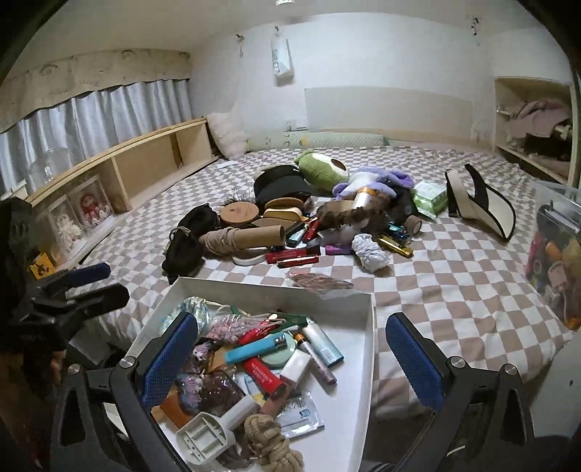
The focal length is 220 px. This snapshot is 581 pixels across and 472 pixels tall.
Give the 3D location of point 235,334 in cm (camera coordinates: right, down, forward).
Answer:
(-7.7, 11.3, 27.8)

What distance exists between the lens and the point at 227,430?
0.167 metres

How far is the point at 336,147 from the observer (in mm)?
1245

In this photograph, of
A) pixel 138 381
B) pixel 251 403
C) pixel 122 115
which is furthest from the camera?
pixel 122 115

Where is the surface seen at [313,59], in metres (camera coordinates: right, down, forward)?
(0.131, -1.227, 1.053)

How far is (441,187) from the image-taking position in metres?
0.538

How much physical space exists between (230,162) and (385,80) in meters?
1.124

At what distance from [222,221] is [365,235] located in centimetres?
33.9

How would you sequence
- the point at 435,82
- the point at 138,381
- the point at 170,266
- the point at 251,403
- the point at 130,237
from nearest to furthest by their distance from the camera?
the point at 138,381
the point at 251,403
the point at 170,266
the point at 130,237
the point at 435,82

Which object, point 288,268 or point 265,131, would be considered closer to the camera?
point 288,268

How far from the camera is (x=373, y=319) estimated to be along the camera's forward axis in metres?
0.240

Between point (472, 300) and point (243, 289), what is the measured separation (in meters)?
0.373

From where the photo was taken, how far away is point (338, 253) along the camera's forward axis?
0.446 metres

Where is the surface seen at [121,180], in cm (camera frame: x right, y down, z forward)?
(-69.4, -28.0, 67.8)

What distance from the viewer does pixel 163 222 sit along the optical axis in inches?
26.62

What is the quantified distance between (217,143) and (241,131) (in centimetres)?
20.2

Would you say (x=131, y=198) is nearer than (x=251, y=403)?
No

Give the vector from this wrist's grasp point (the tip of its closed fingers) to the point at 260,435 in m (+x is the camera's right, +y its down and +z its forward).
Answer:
(-0.031, 0.133, 0.022)

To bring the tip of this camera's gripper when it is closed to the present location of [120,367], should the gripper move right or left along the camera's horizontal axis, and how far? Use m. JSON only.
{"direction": "left", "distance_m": 0.068}

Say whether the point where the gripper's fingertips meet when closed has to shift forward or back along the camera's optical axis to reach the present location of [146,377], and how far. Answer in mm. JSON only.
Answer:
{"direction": "back", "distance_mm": 69}

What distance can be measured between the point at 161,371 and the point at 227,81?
5.798 ft

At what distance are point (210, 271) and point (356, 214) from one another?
0.318 metres

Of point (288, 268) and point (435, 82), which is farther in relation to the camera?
point (435, 82)

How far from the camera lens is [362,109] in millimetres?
1200

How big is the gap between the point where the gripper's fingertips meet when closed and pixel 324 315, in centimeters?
19.7

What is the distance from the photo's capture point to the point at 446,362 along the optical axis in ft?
0.208

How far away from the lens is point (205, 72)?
3.917ft
